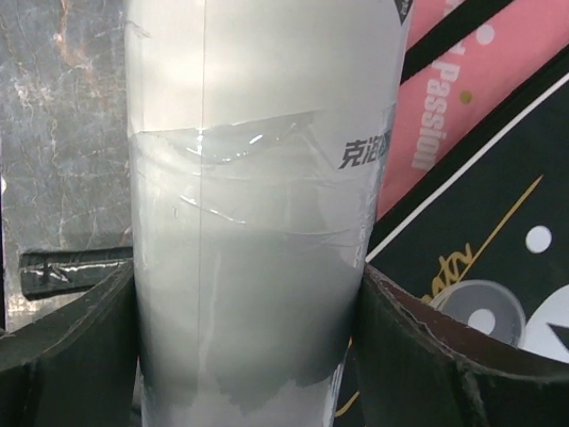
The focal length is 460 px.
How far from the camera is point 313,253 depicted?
10.1 cm

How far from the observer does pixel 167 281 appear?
0.342 feet

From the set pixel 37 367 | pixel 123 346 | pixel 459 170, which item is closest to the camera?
pixel 37 367

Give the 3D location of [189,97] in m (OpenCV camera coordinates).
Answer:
(-0.018, -0.021, 0.084)

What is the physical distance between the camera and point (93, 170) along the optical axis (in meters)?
0.31

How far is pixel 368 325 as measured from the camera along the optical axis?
11.8cm

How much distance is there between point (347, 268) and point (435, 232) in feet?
0.61

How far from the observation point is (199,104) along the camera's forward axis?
84 millimetres

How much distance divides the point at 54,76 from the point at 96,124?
4.4cm

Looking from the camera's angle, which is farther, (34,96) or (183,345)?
(34,96)

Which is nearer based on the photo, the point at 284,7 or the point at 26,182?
the point at 284,7

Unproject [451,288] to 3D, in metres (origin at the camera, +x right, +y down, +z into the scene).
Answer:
(0.101, 0.045, 0.286)

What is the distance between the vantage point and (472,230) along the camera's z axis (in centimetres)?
28.6

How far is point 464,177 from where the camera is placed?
283 mm

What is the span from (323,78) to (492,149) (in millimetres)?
234

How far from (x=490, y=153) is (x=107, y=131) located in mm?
249

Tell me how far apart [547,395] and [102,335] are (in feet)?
0.27

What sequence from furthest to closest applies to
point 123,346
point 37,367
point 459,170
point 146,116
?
point 459,170
point 123,346
point 146,116
point 37,367

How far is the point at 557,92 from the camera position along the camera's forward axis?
287mm

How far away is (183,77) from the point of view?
0.272 feet

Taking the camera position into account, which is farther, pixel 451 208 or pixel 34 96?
pixel 34 96

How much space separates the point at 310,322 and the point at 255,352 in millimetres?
15

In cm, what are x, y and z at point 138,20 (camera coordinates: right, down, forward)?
(-2.7, -3.6, 8.5)
